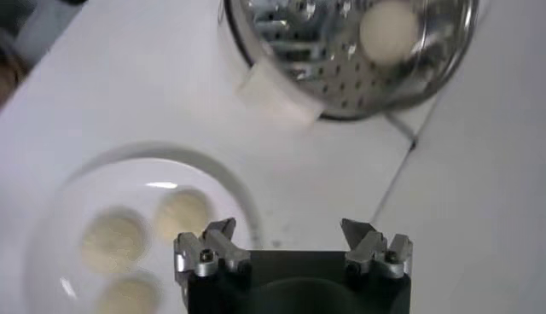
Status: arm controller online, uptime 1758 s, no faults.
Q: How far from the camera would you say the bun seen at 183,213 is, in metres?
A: Approximately 0.404 meters
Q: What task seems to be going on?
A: moving round buns between a plate and a steamer
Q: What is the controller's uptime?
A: 1758 s
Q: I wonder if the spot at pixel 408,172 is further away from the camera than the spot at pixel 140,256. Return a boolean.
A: True
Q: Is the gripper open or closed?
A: open
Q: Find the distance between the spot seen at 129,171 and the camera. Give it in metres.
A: Approximately 0.389 meters
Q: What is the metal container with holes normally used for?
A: steaming or draining food
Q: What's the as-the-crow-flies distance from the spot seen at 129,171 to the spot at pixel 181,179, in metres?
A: Approximately 0.071 meters
